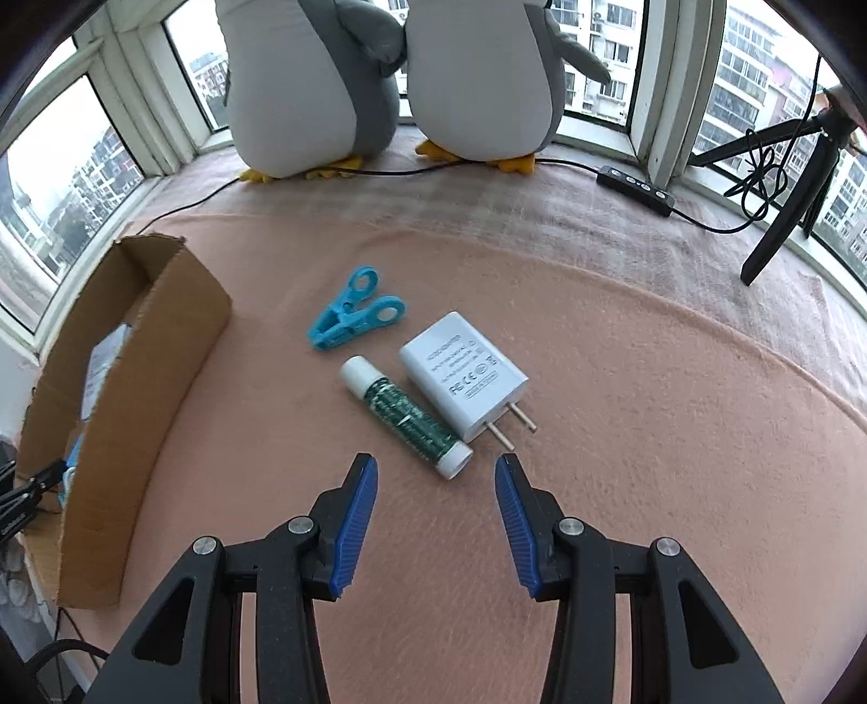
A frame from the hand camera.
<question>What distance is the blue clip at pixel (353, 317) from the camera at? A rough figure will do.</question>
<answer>~16 centimeters.</answer>
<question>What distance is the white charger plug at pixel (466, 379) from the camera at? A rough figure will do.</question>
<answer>~13 centimeters.</answer>
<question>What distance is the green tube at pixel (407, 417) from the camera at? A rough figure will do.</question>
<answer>~14 centimeters.</answer>
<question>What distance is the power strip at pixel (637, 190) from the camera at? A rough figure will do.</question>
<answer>~20 centimeters.</answer>
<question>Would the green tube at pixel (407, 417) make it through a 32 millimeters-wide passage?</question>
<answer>Yes.</answer>
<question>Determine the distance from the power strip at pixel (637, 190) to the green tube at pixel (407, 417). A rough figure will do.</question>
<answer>~25 centimeters.</answer>
